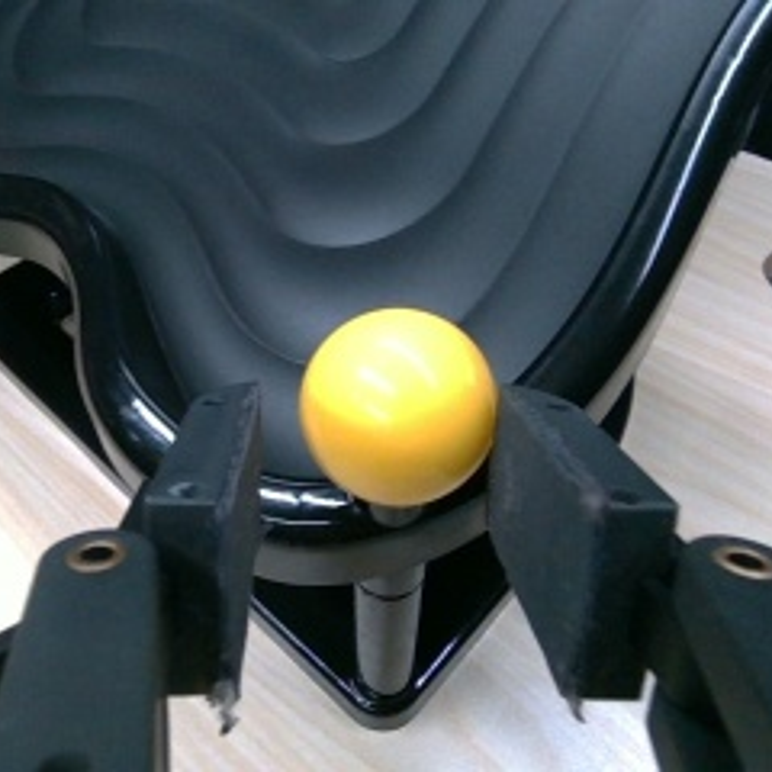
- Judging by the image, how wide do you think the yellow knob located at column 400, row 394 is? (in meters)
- 0.027 m
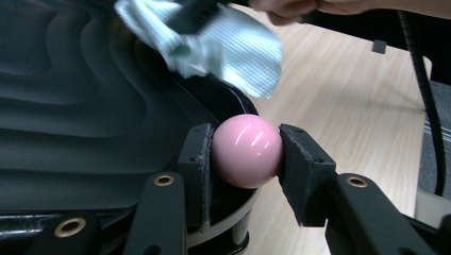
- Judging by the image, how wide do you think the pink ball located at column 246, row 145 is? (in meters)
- 0.028 m
